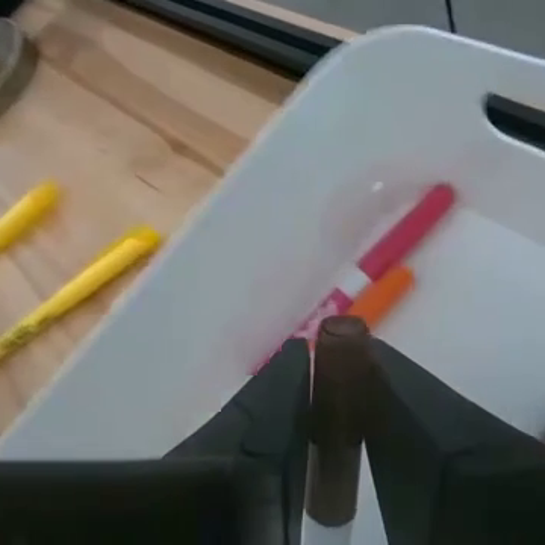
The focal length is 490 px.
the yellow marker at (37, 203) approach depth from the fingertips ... 19 centimeters
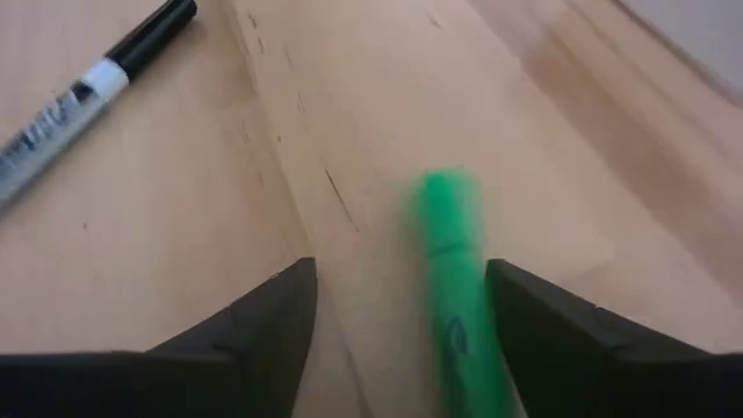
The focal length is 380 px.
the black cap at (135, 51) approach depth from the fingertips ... 5 centimeters
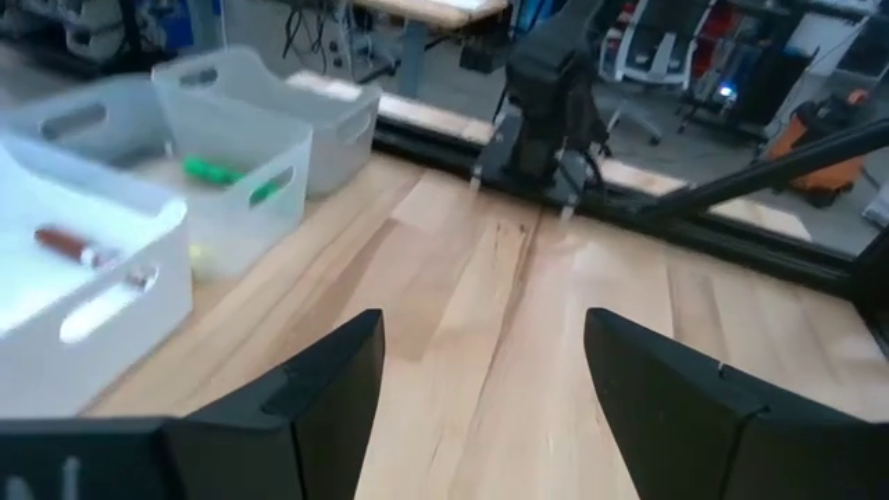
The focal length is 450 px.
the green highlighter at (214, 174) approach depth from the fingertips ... 32 centimeters
